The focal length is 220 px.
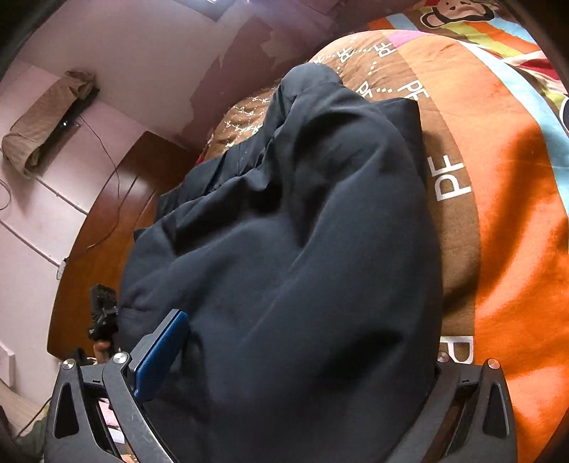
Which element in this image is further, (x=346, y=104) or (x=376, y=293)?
(x=346, y=104)

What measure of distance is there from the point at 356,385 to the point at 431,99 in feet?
0.630

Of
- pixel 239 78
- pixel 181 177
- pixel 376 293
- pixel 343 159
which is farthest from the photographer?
pixel 181 177

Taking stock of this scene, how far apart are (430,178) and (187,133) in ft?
4.811

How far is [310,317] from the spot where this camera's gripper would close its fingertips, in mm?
55

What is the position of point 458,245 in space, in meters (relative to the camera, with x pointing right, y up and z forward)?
(0.083, 0.001, 0.077)

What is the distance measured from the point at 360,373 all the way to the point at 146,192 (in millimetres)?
1299

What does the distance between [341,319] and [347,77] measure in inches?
11.01

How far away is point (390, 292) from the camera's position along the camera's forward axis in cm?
6.8

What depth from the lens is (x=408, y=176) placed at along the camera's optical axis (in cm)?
7.6

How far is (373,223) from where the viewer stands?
74 mm

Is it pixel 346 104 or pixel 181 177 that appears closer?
pixel 346 104

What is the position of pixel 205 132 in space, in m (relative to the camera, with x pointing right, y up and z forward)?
(-0.475, 0.723, 1.174)

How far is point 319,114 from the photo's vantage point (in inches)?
3.72

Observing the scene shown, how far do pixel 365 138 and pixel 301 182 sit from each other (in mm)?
39

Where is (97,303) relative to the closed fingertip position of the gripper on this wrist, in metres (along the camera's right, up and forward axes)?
(-0.385, -0.080, 0.197)

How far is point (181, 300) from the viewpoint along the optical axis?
12.6cm

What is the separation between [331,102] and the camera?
0.307 feet

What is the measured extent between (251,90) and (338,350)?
1165 mm

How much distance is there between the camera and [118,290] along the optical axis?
0.850 meters

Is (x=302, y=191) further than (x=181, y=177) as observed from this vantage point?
No

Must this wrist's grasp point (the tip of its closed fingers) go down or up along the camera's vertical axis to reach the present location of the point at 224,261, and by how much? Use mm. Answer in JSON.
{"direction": "up", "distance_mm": 29}

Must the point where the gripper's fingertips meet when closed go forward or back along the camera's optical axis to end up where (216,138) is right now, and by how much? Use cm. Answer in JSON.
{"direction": "forward", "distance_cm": 62.1}

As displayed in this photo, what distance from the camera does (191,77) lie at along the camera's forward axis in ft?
2.658

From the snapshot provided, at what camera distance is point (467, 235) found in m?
0.074

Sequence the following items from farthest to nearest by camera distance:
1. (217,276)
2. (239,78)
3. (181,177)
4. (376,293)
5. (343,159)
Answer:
1. (181,177)
2. (239,78)
3. (217,276)
4. (343,159)
5. (376,293)

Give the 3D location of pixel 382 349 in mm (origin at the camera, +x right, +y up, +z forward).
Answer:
(35, -35, 65)
